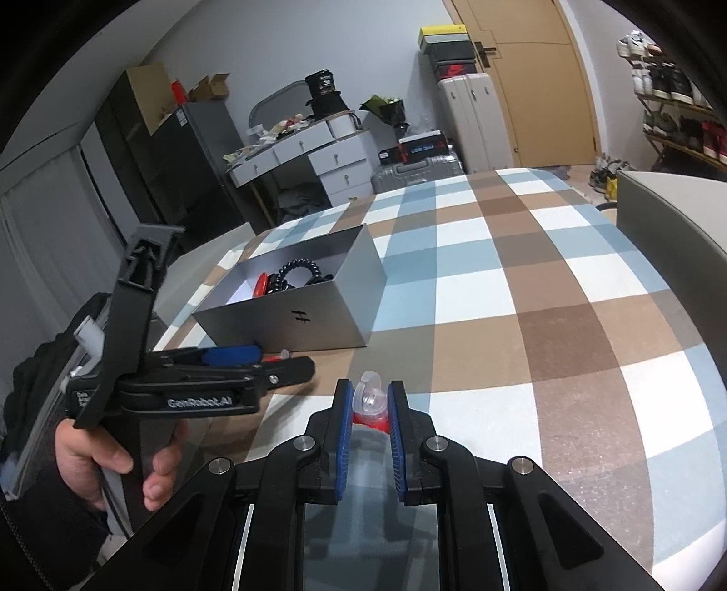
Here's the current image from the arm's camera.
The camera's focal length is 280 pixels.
What depth would a depth sensor at the camera report for the checked tablecloth @ (545, 318), in meters? Digits only.

0.174

